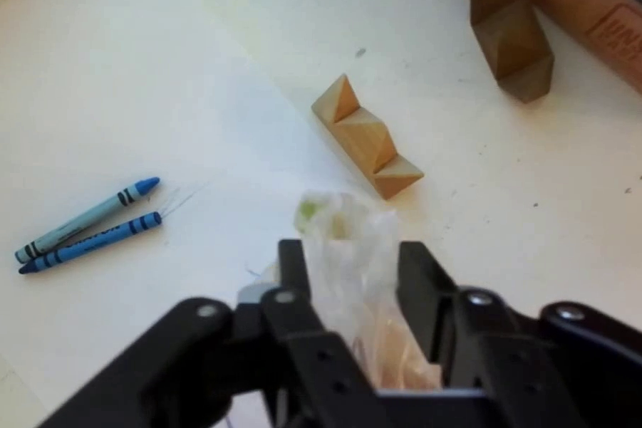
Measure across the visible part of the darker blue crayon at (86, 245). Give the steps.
Real span: about 8.5 cm
Edge pixels: (20, 272), (161, 216)
Span in pixels = sqrt((161 - 20)^2 + (272 - 216)^2) = 152 px
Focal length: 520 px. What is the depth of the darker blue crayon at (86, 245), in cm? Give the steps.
Distance from the camera = focal length * real span / span in pixels = 520 * 8.5 / 152 = 29.1 cm
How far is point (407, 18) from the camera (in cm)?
27.2
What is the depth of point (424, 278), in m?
0.14
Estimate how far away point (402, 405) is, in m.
0.09
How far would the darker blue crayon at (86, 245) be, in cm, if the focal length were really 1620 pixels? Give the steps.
Distance from the camera = focal length * real span / span in pixels = 1620 * 8.5 / 152 = 90.6 cm
